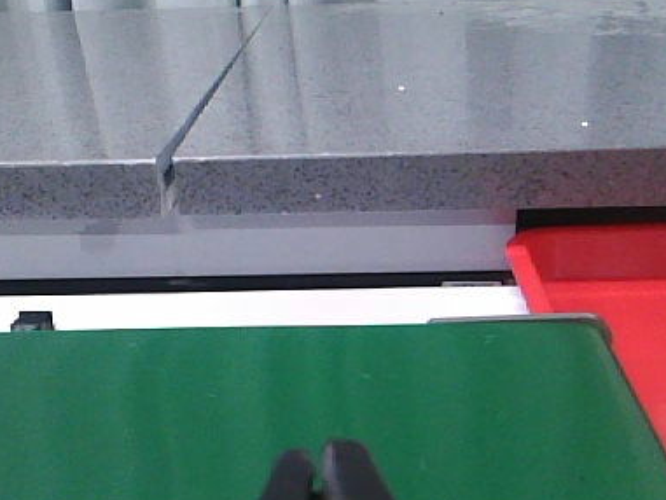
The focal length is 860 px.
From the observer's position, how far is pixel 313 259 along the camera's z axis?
1.871ft

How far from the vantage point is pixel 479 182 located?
1.722ft

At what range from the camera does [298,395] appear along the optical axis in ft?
1.107

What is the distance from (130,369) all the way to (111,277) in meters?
0.234

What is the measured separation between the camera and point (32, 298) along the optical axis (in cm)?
57.4

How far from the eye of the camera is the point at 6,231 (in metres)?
0.559

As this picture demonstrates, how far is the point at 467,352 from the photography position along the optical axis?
36.3 cm

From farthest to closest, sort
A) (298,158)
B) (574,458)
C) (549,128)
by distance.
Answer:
(549,128) > (298,158) > (574,458)

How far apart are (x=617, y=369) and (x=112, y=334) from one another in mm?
217

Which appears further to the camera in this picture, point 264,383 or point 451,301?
point 451,301

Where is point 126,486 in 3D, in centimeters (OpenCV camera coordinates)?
(-7.1, 8.1, 29.2)

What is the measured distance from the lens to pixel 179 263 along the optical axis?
0.574 m

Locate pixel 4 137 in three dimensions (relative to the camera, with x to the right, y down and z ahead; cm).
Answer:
(-22.1, -7.6, 58.0)

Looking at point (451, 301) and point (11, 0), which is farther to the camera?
point (11, 0)

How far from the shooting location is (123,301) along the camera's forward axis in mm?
563

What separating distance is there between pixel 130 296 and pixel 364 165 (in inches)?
7.14

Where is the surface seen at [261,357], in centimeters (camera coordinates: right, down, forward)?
(-3.1, 4.6, 36.4)

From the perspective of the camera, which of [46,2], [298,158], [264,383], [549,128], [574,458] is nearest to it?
[574,458]

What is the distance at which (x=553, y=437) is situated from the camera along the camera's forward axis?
30.8cm

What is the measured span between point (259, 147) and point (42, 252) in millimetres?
165

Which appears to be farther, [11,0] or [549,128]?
[11,0]

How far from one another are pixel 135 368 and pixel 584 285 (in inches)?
12.34

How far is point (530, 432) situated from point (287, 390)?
9.4 centimetres
